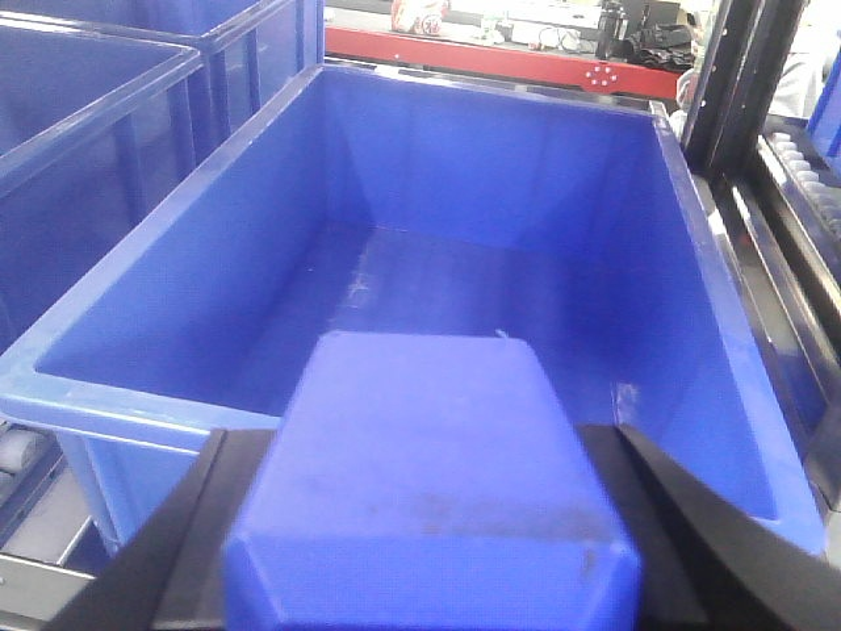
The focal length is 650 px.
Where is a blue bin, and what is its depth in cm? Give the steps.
Pixel: (427, 496)
Opposite edges: (255, 481), (598, 481)
Span in the image = 598 − 255 = 343 px
Real span ≈ 3.8 cm
Depth = focal length × real span / span in the image = 650 × 3.8 / 343 = 7.2 cm
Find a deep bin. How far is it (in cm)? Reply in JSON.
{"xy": [381, 204], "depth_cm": 72.0}
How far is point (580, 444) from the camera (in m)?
0.081
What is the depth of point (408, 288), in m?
0.643
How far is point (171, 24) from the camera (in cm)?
110.4
